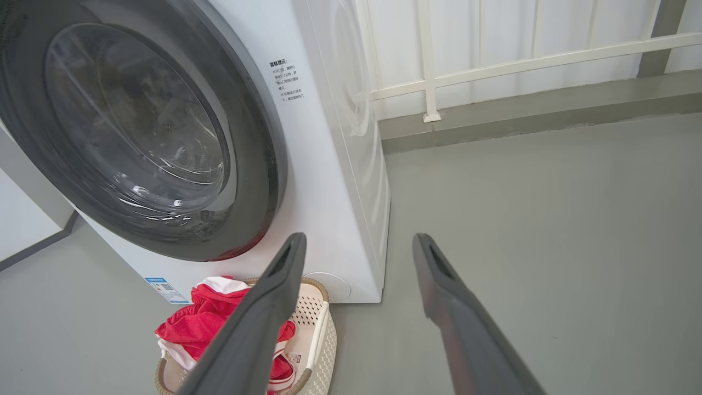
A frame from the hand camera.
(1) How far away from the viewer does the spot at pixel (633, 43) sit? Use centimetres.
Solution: 99.8 cm.
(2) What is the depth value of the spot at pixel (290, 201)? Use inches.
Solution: About 17.5 in from the camera.
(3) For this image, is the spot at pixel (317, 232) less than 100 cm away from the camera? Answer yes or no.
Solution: Yes
